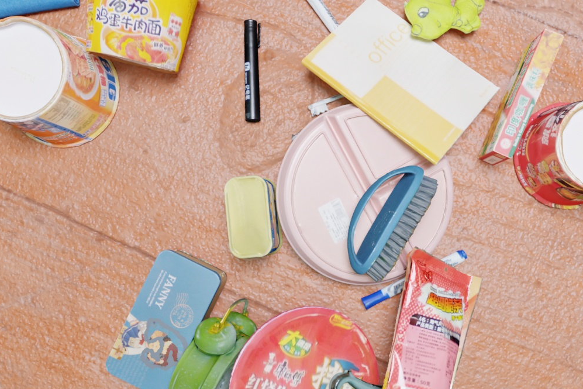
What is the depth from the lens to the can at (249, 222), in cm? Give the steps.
Edge pixels: (248, 175), (256, 257)
Physical size across the line of sight ≈ 10.2 cm
Size in the image = sqrt((256 - 248)^2 + (257 - 175)^2) = 82 px
Focal length ≈ 540 px
Depth = focal length * physical size / size in the image = 540 * 10.2 / 82 = 67.2 cm
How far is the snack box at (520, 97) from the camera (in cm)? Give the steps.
Edge pixels: (549, 30), (490, 164)
Physical size across the line of sight ≈ 18.0 cm
Size in the image = sqrt((549 - 490)^2 + (164 - 30)^2) = 146 px
Depth = focal length * physical size / size in the image = 540 * 18.0 / 146 = 66.6 cm
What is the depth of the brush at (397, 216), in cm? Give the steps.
Edge pixels: (418, 166), (354, 272)
Physical size across the line of sight ≈ 14.3 cm
Size in the image = sqrt((418 - 354)^2 + (272 - 166)^2) = 124 px
Depth = focal length * physical size / size in the image = 540 * 14.3 / 124 = 62.3 cm
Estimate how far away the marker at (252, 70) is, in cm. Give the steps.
Edge pixels: (251, 19), (252, 122)
Physical size across the line of sight ≈ 13.3 cm
Size in the image = sqrt((252 - 251)^2 + (122 - 19)^2) = 103 px
Depth = focal length * physical size / size in the image = 540 * 13.3 / 103 = 69.7 cm
